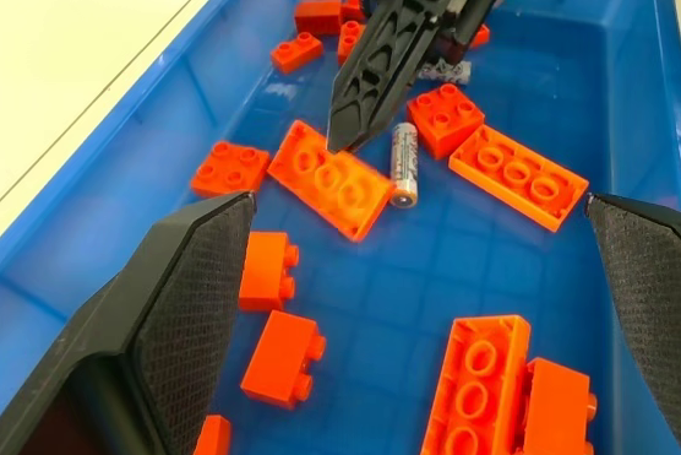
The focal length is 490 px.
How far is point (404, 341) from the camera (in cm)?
19.2
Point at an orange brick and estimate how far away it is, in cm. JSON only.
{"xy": [277, 380], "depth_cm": 17.1}
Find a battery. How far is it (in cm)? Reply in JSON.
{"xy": [406, 133], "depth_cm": 24.2}
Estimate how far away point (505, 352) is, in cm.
16.2
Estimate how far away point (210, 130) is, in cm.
24.9
